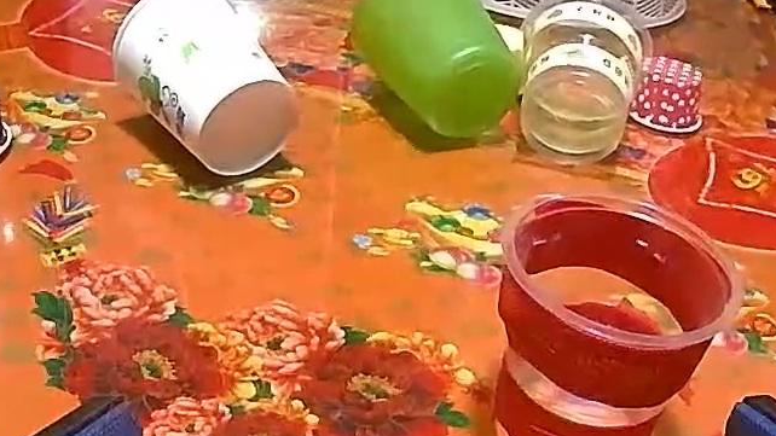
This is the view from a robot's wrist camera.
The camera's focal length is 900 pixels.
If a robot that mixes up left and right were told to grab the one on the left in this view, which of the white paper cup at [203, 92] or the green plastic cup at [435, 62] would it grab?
the green plastic cup
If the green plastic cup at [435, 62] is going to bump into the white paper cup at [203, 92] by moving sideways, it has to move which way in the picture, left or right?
left
